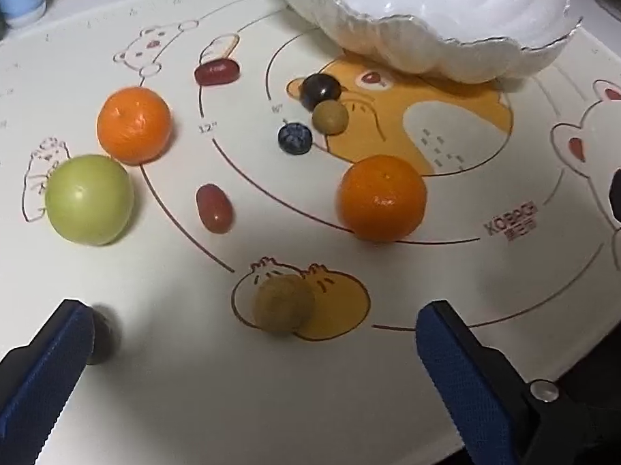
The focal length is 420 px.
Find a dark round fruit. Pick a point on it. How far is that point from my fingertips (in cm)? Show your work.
Where the fingertips would meet: pixel (253, 296), depth ~ 13.1 cm
Dark round fruit: pixel (321, 86), depth ~ 27.4 cm
Forward = object depth - fingertip depth = 27.4 - 13.1 = 14.3 cm
Right of the fingertips ~ 4.5 cm
Down from the fingertips ~ -10.3 cm
Straight-line distance = sqrt(forward**2 + right**2 + down**2) = sqrt(14.3**2 + 4.5**2 + (-10.3)**2) = 18.2 cm
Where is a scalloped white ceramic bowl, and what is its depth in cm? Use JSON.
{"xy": [427, 6], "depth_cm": 38.3}
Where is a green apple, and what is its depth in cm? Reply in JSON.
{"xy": [90, 190], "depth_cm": 19.6}
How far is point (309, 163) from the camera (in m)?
0.256
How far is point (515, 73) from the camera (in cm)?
26.4
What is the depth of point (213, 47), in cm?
35.2
